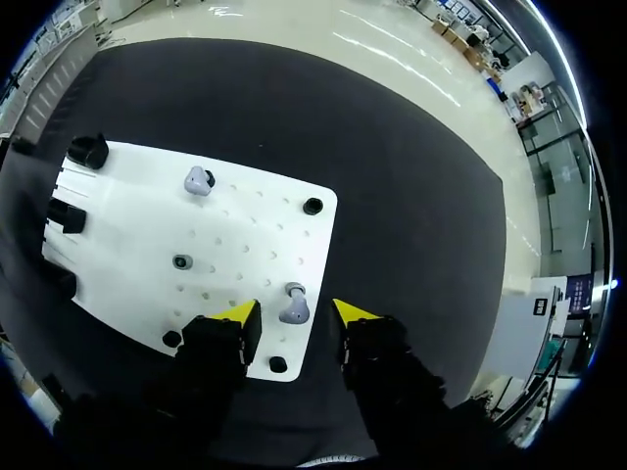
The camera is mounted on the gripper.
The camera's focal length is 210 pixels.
Need depth of the small glossy lavender earbud at (294,306) from the camera.
[A] 3.1 centimetres [B] 1.7 centimetres [C] 5.9 centimetres [D] 11.0 centimetres
Answer: D
Please report the distance between the lens and the spot at (404,158).
[A] 59.5 centimetres [B] 19.1 centimetres [C] 33.7 centimetres [D] 10.8 centimetres
Answer: B
Depth reading at the spot at (439,338)?
[A] 17.4 centimetres [B] 9.7 centimetres [C] 5.4 centimetres
Answer: A
quick q: the spot at (376,348) farther from cam than the spot at (152,368)?
[A] Yes [B] No
Answer: B
Compute the depth of the spot at (326,320) in camera coordinates.
[A] 14.9 centimetres [B] 3.4 centimetres [C] 1.6 centimetres [D] 7.1 centimetres
Answer: A
Let me know the depth of the spot at (168,149).
[A] 29.8 centimetres [B] 13.8 centimetres
Answer: B
What's the straight distance from the small glossy lavender earbud at (294,306) over to the spot at (191,149)?
[A] 23.7 centimetres [B] 14.2 centimetres
Answer: B
i need the depth for the spot at (191,149)
[A] 14.3 centimetres [B] 28.0 centimetres [C] 20.0 centimetres [D] 10.2 centimetres
Answer: A
